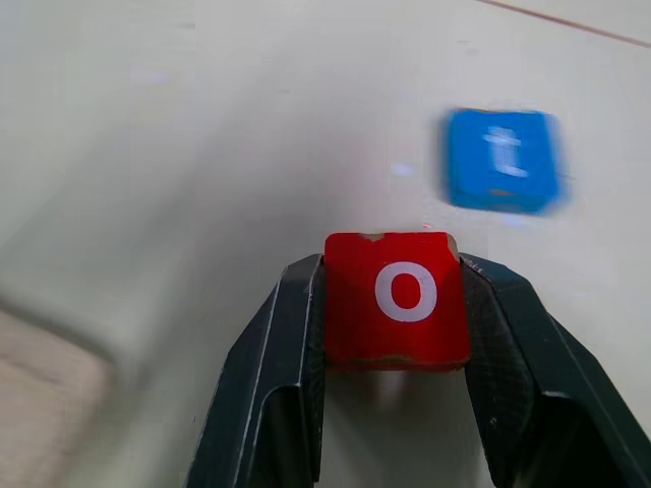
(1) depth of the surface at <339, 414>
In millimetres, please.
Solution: Roughly 89 mm from the viewpoint.
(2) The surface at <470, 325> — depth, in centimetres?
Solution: The surface at <470, 325> sits about 8.5 cm away.
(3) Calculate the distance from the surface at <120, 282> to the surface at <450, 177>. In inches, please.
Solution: About 3.9 in, straight-line.
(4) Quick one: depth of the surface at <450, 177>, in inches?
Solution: Looks like 4.8 in.
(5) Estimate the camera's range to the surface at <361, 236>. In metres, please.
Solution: 0.100 m.
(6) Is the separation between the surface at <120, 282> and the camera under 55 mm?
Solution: No.
